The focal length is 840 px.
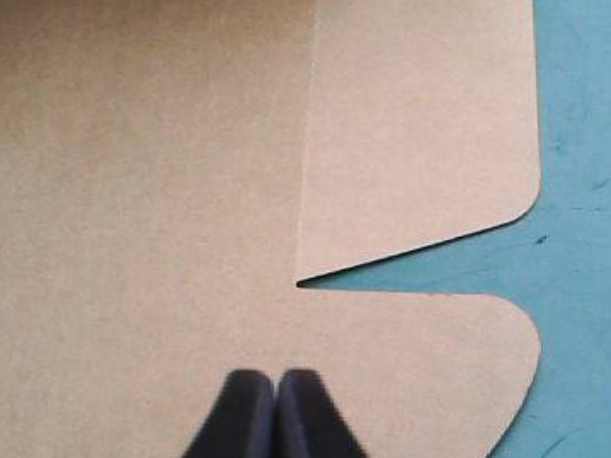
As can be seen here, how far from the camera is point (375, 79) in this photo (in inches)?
14.90

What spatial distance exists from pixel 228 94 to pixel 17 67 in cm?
11.4

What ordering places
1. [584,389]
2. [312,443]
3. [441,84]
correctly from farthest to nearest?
[441,84]
[584,389]
[312,443]

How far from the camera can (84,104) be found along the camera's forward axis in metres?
0.401

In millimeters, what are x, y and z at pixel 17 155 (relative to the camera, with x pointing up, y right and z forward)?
(35, -137, 395)

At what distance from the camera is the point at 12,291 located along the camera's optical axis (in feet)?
1.199

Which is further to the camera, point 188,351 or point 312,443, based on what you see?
point 188,351

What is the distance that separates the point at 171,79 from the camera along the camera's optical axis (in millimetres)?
398

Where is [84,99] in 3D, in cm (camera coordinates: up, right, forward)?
(6.3, -10.7, 40.2)

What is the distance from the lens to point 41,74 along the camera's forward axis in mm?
412

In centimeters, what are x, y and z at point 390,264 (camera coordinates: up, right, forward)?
(-1.4, 3.4, 34.3)

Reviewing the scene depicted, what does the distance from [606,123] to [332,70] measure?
0.390 feet

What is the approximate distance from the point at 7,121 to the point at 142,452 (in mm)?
179

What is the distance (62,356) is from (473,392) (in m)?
0.167

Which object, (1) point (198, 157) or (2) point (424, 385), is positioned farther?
(1) point (198, 157)

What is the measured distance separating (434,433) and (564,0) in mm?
199

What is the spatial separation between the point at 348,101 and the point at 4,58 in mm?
180

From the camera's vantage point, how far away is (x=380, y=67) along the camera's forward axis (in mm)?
381

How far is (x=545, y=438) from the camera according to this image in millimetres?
307

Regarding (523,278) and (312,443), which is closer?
(312,443)

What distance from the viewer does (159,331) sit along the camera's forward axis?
347 millimetres

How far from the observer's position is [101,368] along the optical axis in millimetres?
345

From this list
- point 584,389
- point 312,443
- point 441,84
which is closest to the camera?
point 312,443
